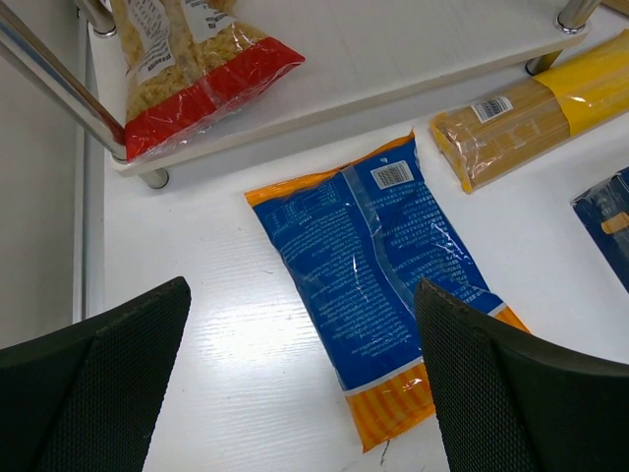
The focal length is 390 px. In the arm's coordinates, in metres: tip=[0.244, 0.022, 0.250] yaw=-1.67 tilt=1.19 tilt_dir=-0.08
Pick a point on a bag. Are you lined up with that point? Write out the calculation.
Bag: pixel (357, 230)
Spot straight below the gripper: (319, 328)
Gap right in the image ≈ 0.034 m
Gap up in the image ≈ 0.083 m
Image right, in the arm's axes = (cos(yaw), sin(yaw)) = (cos(-1.67), sin(-1.67)) = (-0.099, -0.995)
Image up, in the arm's axes = (-sin(yaw), cos(yaw)) = (0.995, -0.099)
Move = gap right · image right + gap up · image up = 0.034 · (-0.099, -0.995) + 0.083 · (0.995, -0.099) = (0.079, -0.042) m
New position = tip + move = (0.244, 0.022) + (0.079, -0.042) = (0.323, -0.020) m
Length of the move = √(0.079² + (-0.042)²) = 0.089 m
Lined up (within 0.02 m)? 0.089 ≥ 0.02, so no
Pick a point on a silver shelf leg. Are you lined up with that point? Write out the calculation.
Silver shelf leg: pixel (571, 22)
Spot straight below the gripper: (319, 328)
Gap right in the image ≈ 0.249 m
Gap up in the image ≈ 0.293 m
Image right, in the arm's axes = (cos(yaw), sin(yaw)) = (cos(-1.67), sin(-1.67)) = (-0.099, -0.995)
Image up, in the arm's axes = (-sin(yaw), cos(yaw)) = (0.995, -0.099)
Move = gap right · image right + gap up · image up = 0.249 · (-0.099, -0.995) + 0.293 · (0.995, -0.099) = (0.267, -0.277) m
New position = tip + move = (0.244, 0.022) + (0.267, -0.277) = (0.511, -0.255) m
Length of the move = √(0.267² + (-0.277)²) = 0.385 m
Lined up (within 0.02 m)? 0.385 ≥ 0.02, so no
